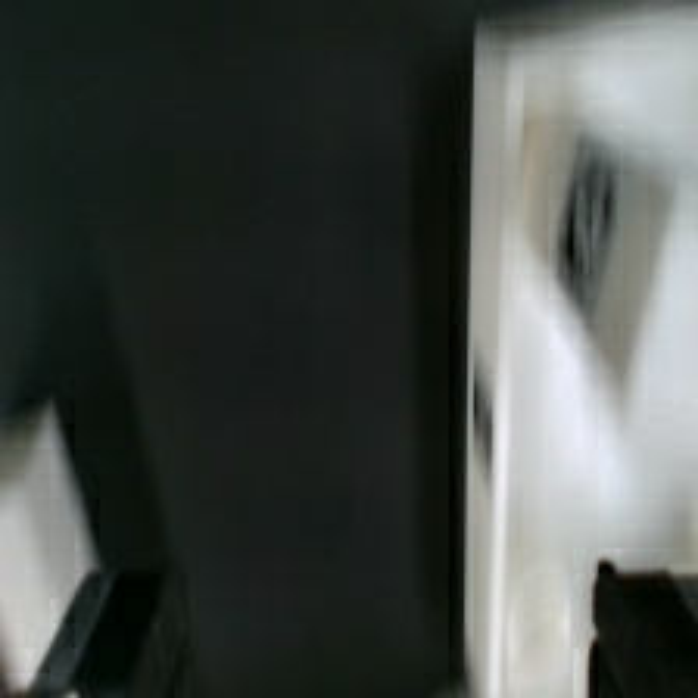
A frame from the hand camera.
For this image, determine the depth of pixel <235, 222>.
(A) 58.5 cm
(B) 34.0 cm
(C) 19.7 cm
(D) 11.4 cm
(C)
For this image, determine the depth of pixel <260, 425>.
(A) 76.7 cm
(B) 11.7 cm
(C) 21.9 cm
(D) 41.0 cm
(C)
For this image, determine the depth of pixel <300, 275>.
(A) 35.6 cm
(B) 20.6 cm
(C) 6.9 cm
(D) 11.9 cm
(B)
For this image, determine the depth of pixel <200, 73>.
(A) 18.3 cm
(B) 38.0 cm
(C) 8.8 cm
(A)
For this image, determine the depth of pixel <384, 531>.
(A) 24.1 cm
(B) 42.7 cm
(A)
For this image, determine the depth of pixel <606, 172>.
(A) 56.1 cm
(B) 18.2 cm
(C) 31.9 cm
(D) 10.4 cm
(B)
